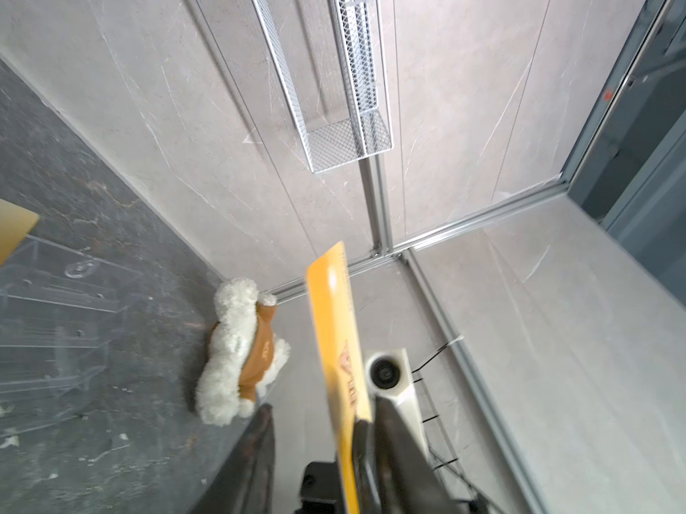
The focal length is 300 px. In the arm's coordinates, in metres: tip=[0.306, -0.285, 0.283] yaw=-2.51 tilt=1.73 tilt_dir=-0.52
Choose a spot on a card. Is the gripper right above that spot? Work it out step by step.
Card: at (336, 332)
Where the gripper would land: (325, 425)
Offset right in the image ≈ -0.024 m (as if seen from straight overhead; perspective puts the point's pixel right of the landing spot)
Offset up in the image ≈ 0.001 m
Image right, in the arm's axes = (cos(yaw), sin(yaw)) = (cos(-2.51), sin(-2.51)) = (-0.807, -0.590)
Image up, in the arm's axes = (-sin(yaw), cos(yaw)) = (0.590, -0.807)
Move = offset right × image right + offset up × image up = -0.024 × (-0.807, -0.590) + 0.001 × (0.590, -0.807) = (0.020, 0.013) m
New position = tip + move = (0.306, -0.285) + (0.020, 0.013) = (0.326, -0.272) m
Length of the move = √(0.020² + 0.013²) = 0.024 m
Lined up (within 0.02 m)? 0.024 ≥ 0.02, so no
